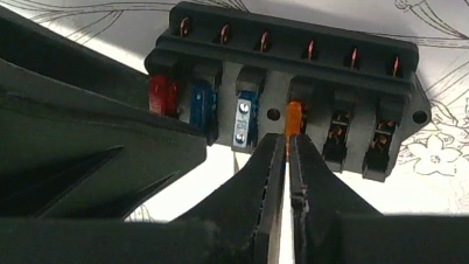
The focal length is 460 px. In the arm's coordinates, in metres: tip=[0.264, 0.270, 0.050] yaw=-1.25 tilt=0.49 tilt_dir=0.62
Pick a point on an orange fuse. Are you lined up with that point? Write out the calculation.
Orange fuse: at (292, 116)
Spot straight below the gripper: (283, 123)
Gap right in the image: about 0.004 m
Gap up in the image: about 0.007 m
Image right, in the arm's axes = (cos(yaw), sin(yaw)) = (cos(-1.25), sin(-1.25)) = (0.315, -0.949)
Image up, in the arm's axes = (-sin(yaw), cos(yaw)) = (0.949, 0.315)
Move = gap right * image right + gap up * image up = 0.004 * (0.315, -0.949) + 0.007 * (0.949, 0.315) = (0.008, -0.002) m
Target = tip + move = (0.264, 0.270) + (0.008, -0.002) = (0.272, 0.268) m
Length of the move = sqrt(0.008^2 + (-0.002)^2) = 0.008 m
Lined up (within 0.02 m)? 0.008 < 0.02, so yes
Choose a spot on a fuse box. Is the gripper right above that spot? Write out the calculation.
Fuse box: at (289, 69)
Spot straight below the gripper: (283, 123)
Gap right in the image: about 0.003 m
Gap up in the image: about 0.020 m
Image right, in the arm's axes = (cos(yaw), sin(yaw)) = (cos(-1.25), sin(-1.25)) = (0.315, -0.949)
Image up, in the arm's axes = (-sin(yaw), cos(yaw)) = (0.949, 0.315)
Move = gap right * image right + gap up * image up = 0.003 * (0.315, -0.949) + 0.020 * (0.949, 0.315) = (0.020, 0.003) m
Target = tip + move = (0.264, 0.270) + (0.020, 0.003) = (0.284, 0.273) m
Length of the move = sqrt(0.020^2 + 0.003^2) = 0.02022 m
Lined up (within 0.02 m)? 0.02022 >= 0.02, so no
